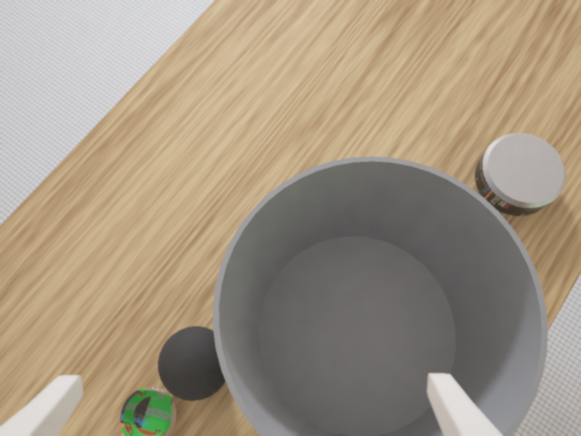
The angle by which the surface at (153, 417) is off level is 0°.
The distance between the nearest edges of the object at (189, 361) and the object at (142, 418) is 1 cm.
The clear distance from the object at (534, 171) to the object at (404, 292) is 9 cm.
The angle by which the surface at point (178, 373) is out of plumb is 67°.
